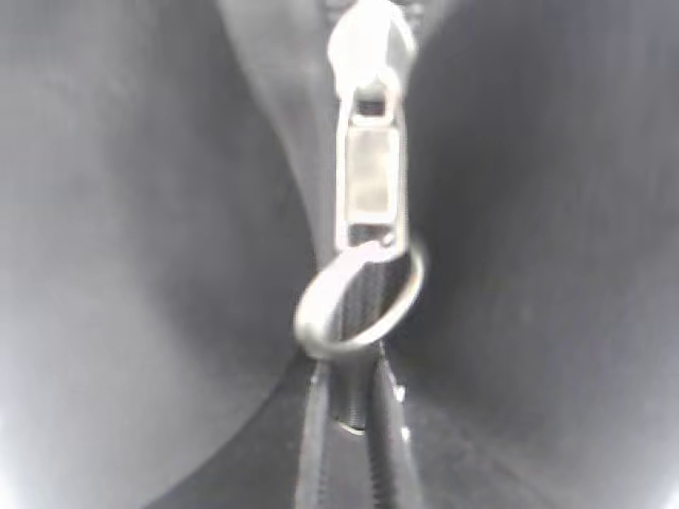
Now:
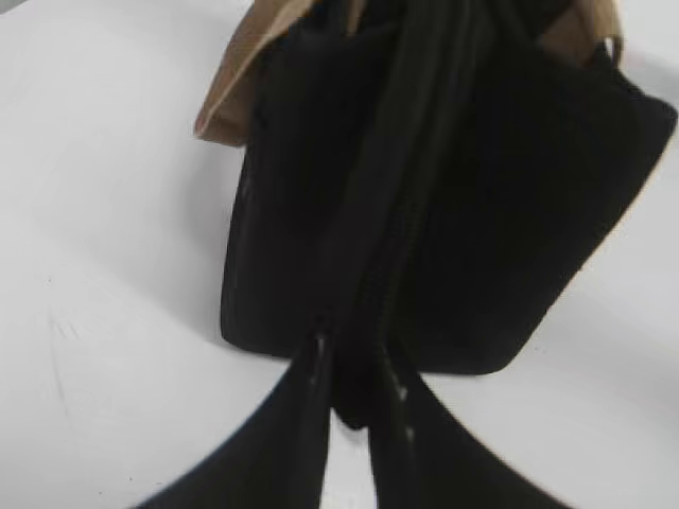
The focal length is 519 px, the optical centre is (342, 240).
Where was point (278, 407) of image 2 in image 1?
on the gripper
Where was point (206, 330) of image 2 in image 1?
out of view
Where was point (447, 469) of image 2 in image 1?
on the gripper
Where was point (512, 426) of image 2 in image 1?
out of view
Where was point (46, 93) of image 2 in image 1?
out of view
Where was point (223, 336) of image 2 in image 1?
out of view
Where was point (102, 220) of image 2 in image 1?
out of view
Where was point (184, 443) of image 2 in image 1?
out of view
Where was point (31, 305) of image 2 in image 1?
out of view
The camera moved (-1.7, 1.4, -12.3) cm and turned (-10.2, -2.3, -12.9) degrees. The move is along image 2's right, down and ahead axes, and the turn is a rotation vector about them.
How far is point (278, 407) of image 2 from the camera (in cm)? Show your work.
Match in image 1: it moves with the camera, so can't triangulate
Depth by eye ≈ 8.6 cm
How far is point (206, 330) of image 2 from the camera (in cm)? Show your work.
Match in image 1: out of view, so can't triangulate
Depth by eye ≈ 22.4 cm
